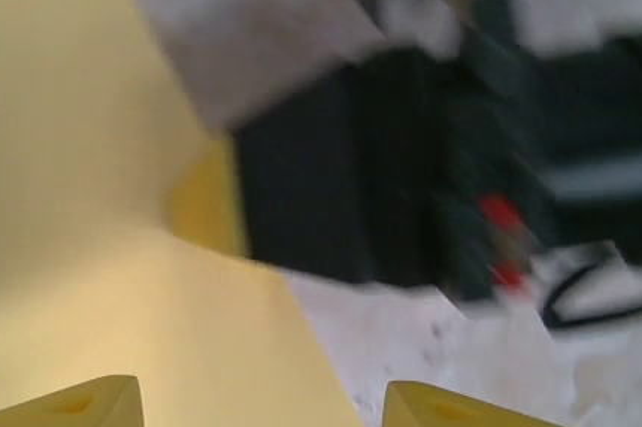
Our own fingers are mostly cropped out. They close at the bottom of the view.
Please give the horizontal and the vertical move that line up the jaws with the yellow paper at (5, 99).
8.0 cm left; 1.8 cm up
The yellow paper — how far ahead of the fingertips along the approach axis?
10.6 cm
